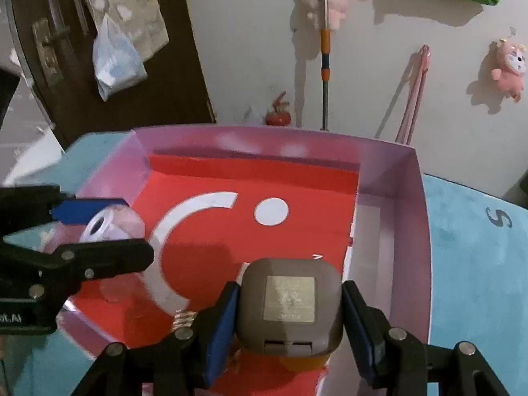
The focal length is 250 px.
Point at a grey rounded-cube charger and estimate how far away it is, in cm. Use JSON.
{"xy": [289, 301], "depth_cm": 10.5}
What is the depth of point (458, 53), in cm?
60.0
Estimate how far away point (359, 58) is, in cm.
80.2
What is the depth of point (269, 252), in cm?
21.1
